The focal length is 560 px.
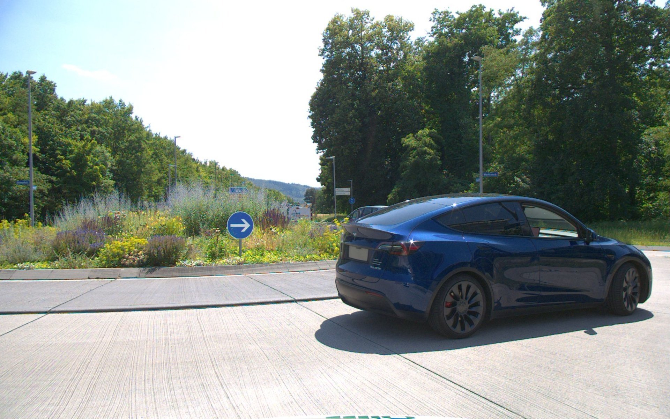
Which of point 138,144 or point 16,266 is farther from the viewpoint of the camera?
point 138,144

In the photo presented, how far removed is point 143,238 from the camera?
1312cm

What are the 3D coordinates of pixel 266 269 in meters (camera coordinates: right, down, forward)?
(-1.53, 1.25, 11.60)

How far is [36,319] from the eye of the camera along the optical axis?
7.35 meters

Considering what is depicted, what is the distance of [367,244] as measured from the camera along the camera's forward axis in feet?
20.4

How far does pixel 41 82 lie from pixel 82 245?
61.2 m

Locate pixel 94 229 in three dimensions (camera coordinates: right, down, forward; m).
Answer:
(-6.02, 0.55, 13.81)

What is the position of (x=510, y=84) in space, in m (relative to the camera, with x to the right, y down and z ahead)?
(13.77, -9.41, 45.78)

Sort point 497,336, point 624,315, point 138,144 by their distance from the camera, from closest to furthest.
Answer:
point 497,336
point 624,315
point 138,144

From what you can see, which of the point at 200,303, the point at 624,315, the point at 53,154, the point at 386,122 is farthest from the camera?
the point at 386,122

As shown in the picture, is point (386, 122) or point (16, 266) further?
point (386, 122)

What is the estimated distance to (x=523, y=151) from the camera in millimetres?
44575

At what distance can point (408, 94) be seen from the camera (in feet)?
191

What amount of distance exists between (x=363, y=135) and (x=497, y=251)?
2125 inches

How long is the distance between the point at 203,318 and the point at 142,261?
4360mm

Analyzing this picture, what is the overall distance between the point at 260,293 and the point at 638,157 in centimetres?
3790

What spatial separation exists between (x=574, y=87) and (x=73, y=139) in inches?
1979

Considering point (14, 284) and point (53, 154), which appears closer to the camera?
point (14, 284)

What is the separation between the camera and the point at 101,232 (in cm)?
1392

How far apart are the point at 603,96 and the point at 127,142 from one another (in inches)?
2307

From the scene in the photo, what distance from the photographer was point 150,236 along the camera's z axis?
44.9ft

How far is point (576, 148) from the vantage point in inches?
1419

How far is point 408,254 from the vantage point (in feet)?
20.1
